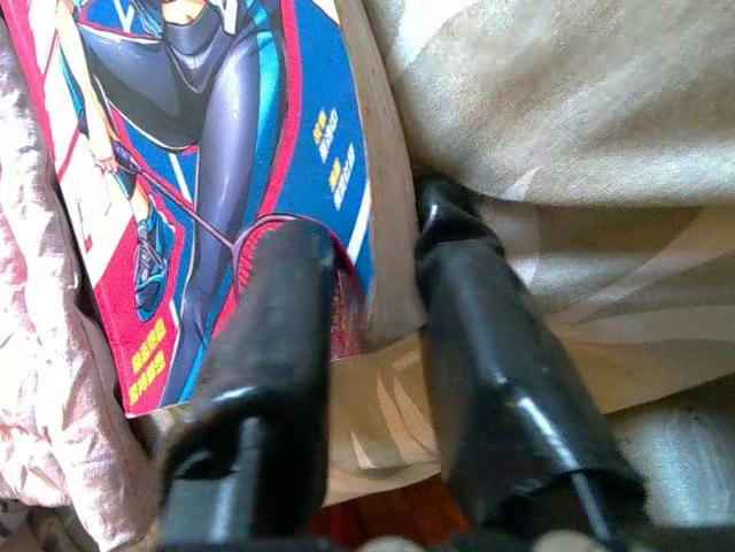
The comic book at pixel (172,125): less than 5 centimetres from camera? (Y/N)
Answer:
N
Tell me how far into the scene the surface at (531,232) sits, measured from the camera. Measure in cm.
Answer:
8.9 centimetres from the camera.
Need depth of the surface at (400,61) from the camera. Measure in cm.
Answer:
Somewhere near 8.7 centimetres.
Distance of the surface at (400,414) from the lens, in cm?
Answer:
Approximately 13.3 centimetres.
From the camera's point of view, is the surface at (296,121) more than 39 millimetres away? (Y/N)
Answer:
Y
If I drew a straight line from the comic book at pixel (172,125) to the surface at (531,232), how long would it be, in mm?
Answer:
It's about 104 millimetres.
